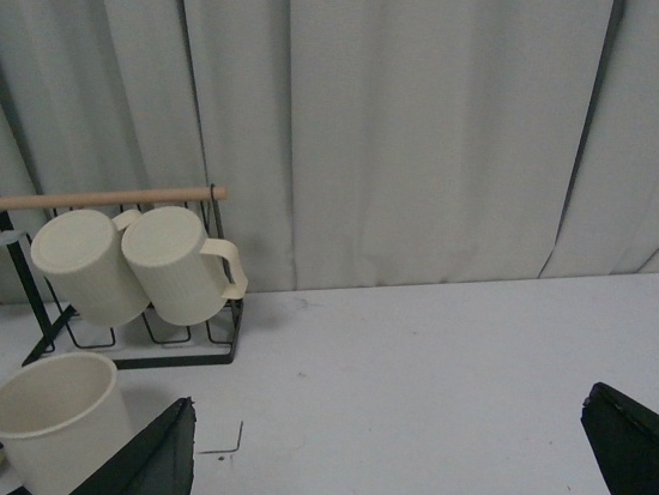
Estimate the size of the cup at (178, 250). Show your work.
True span ~ 11.7 cm
Endpoints: (154, 209), (216, 312)
Span in pixels = sqrt((216 - 154)**2 + (312 - 209)**2) = 120 px
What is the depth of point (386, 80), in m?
0.485
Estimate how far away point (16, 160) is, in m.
0.511
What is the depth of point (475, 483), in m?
0.384
